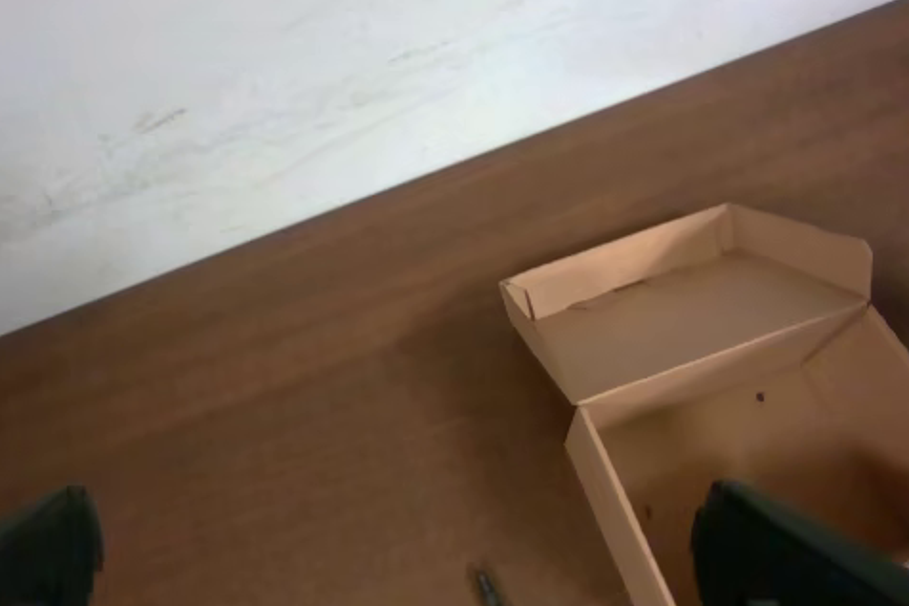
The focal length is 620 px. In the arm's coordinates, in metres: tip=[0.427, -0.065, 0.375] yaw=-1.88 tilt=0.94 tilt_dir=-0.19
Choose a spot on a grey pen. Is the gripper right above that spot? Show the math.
Grey pen: pixel (493, 603)
Spot straight below the gripper: (493, 592)
Error right in the image ≈ -0.001 m
Error up in the image ≈ -0.008 m
Image right, in the arm's axes = (cos(yaw), sin(yaw)) = (cos(-1.88), sin(-1.88)) = (-0.304, -0.953)
Image up, in the arm's axes = (-sin(yaw), cos(yaw)) = (0.953, -0.304)
Move = error right × image right + error up × image up = -0.001 × (-0.304, -0.953) + (-0.008) × (0.953, -0.304) = (-0.007, 0.003) m
Goal = tip + move = (0.427, -0.065) + (-0.007, 0.003) = (0.420, -0.062) m
Distance to move = √((-0.007)² + 0.003²) = 0.008 m
Lined up (within 0.02 m)? 0.008 < 0.02, so yes
